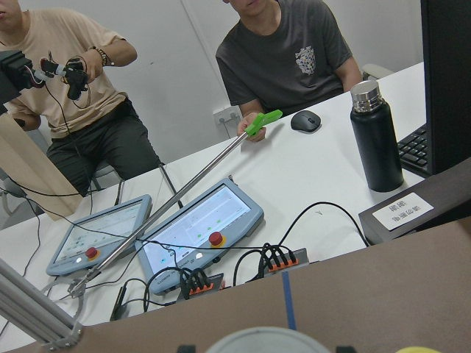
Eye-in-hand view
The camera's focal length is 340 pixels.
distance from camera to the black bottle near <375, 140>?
63.6 centimetres
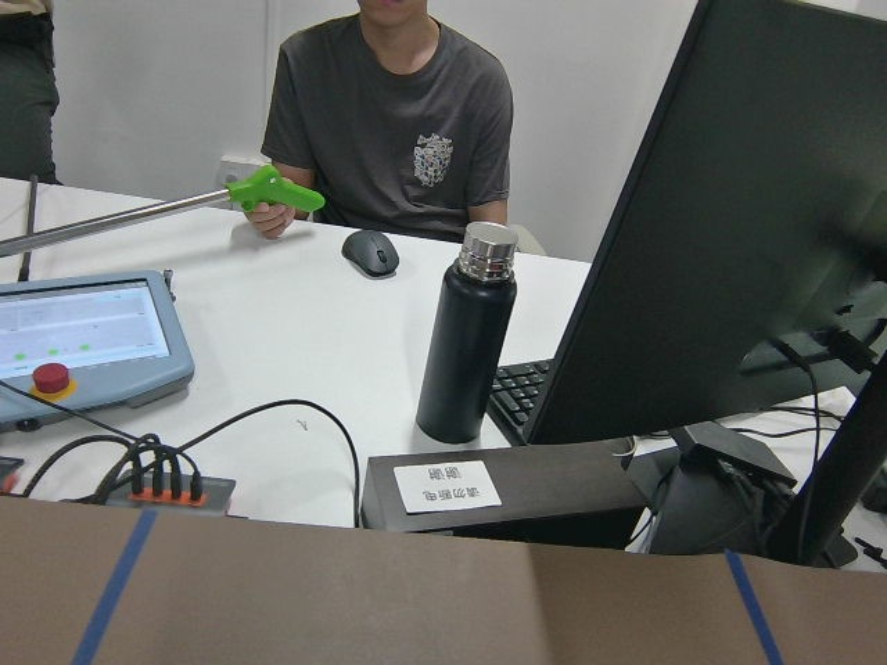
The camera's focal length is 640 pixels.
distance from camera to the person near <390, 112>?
118.5 centimetres
